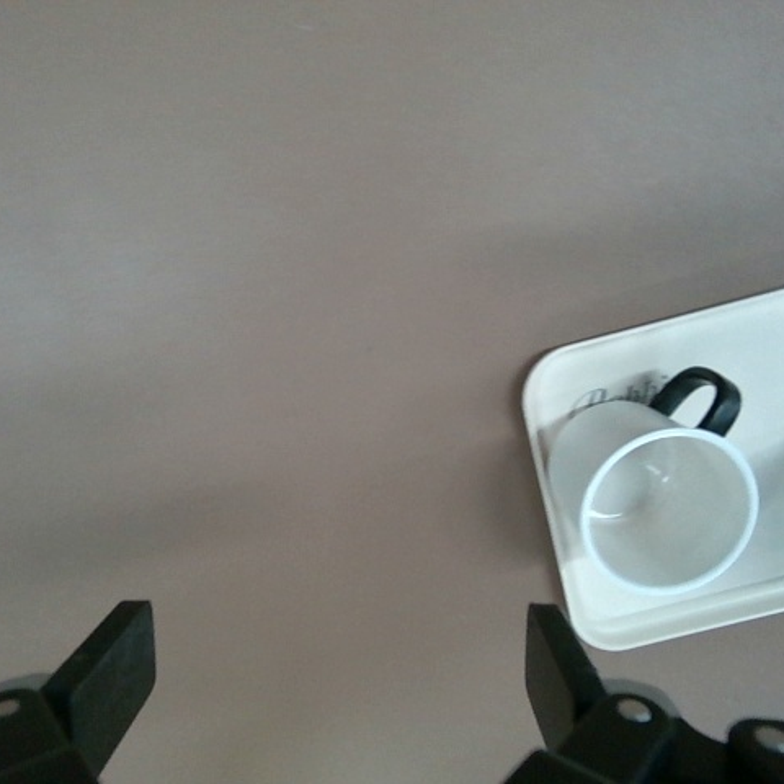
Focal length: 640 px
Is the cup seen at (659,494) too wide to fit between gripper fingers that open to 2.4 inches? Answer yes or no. Yes
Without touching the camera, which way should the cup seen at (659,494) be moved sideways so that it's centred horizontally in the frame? Left
